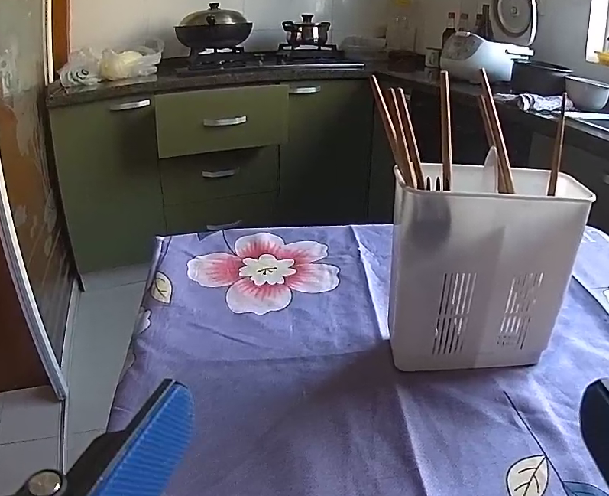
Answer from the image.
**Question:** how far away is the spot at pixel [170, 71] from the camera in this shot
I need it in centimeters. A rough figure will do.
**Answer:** 168 centimeters

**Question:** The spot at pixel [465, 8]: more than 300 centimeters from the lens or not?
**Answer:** No

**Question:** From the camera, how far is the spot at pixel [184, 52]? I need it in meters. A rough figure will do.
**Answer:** 2.00 meters

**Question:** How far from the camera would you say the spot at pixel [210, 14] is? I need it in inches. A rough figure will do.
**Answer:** 65 inches

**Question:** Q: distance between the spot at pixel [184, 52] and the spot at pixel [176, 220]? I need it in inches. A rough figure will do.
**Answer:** 32 inches

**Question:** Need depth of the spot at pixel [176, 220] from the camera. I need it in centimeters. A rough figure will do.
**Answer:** 179 centimeters

